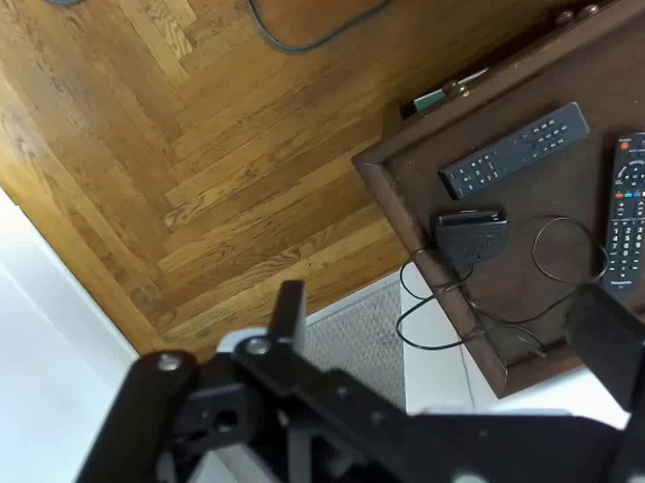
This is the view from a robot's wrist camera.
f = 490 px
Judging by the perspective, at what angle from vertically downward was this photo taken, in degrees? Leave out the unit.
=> 24
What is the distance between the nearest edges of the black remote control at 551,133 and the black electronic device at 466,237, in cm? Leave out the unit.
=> 2
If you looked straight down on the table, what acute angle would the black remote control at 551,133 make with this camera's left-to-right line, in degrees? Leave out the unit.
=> 33
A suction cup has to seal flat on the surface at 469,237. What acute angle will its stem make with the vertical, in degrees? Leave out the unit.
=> 1
